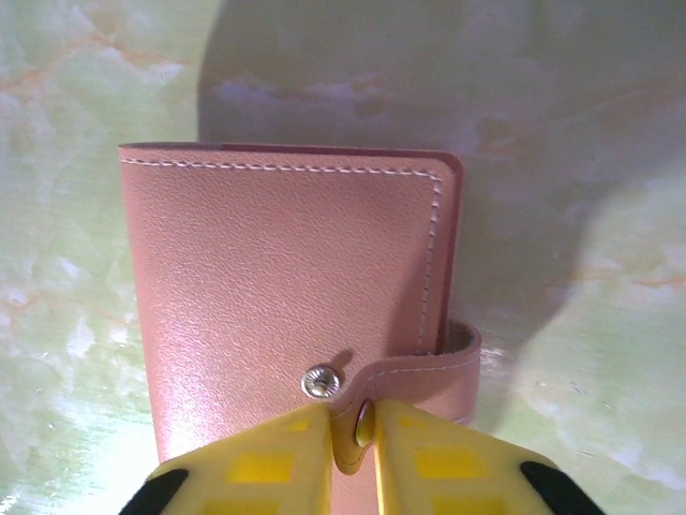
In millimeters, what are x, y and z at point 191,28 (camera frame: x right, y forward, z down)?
(-37, 98, -54)

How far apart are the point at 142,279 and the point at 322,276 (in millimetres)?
43

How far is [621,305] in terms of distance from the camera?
0.10 metres

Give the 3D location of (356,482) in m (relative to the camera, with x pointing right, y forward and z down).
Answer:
(0.003, 0.107, 0.058)

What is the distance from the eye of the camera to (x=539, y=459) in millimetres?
64

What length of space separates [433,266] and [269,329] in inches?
1.55

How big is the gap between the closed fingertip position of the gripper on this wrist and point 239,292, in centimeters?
3.8

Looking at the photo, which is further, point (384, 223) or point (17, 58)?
point (17, 58)

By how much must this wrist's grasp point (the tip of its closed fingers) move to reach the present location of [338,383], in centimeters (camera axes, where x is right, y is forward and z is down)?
(-0.4, 0.4, -0.7)

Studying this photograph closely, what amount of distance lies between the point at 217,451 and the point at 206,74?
84 millimetres

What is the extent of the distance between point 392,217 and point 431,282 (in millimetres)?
16

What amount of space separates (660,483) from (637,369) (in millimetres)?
36

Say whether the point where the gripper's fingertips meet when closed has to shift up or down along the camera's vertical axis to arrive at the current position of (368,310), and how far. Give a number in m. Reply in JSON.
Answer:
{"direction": "up", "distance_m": 0.025}

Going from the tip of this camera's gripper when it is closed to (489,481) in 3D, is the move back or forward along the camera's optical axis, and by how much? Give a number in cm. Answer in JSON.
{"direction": "back", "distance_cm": 3.4}

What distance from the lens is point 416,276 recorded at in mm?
88

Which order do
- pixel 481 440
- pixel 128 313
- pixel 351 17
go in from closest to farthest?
pixel 481 440 < pixel 351 17 < pixel 128 313

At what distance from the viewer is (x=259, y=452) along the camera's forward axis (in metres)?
0.07

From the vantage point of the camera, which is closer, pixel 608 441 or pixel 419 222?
pixel 419 222

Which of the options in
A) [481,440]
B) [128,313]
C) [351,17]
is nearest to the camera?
[481,440]

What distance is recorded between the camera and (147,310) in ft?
0.32

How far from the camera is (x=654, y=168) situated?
90 mm

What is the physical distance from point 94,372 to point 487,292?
12.3 cm

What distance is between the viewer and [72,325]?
129 millimetres

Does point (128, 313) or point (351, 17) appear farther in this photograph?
point (128, 313)

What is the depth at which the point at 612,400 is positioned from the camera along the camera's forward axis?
4.23 inches

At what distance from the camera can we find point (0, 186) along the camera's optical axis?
0.389 ft

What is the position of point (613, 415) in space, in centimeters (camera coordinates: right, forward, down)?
(7.0, 10.9, 4.1)
